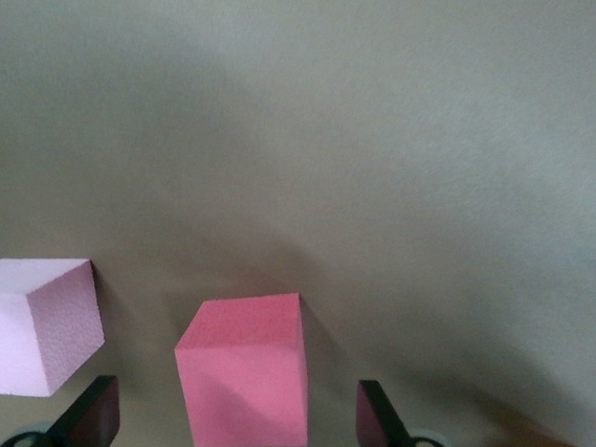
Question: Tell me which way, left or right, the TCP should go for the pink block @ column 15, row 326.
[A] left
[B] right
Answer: [A]

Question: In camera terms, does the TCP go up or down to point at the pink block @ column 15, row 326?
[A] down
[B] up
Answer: [B]

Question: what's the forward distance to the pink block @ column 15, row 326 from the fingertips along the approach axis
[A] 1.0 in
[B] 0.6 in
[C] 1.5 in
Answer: [C]

